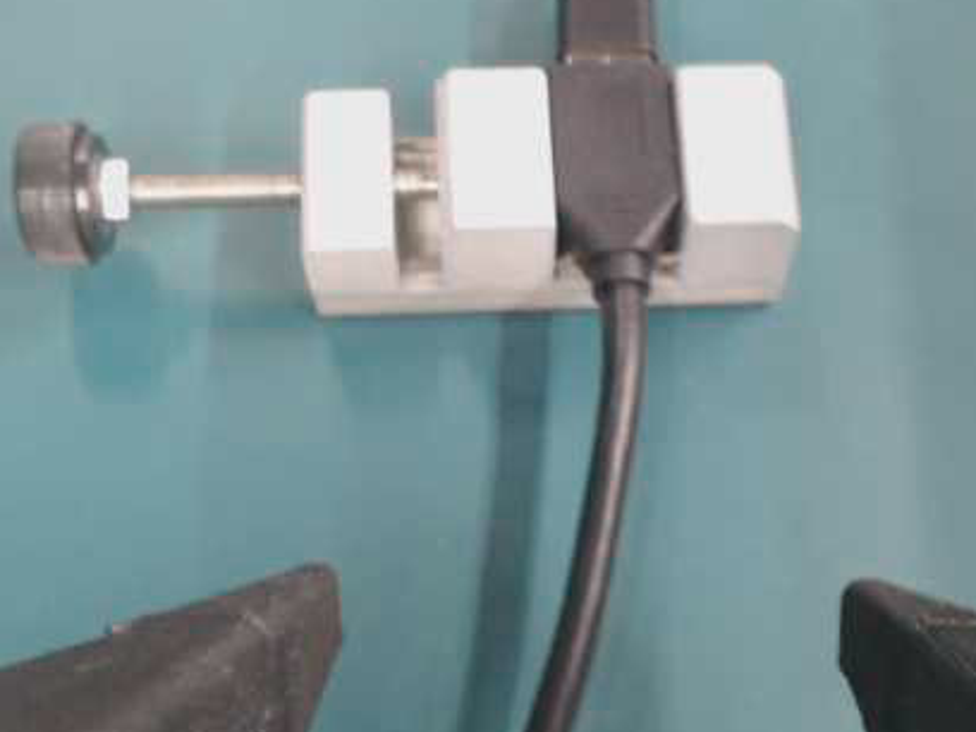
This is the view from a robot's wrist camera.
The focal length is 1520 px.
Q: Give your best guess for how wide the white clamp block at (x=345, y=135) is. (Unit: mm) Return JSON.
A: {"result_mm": 12}
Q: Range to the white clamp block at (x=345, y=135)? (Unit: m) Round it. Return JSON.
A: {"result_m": 0.21}
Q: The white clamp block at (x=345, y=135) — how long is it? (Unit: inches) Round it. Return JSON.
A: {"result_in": 1}
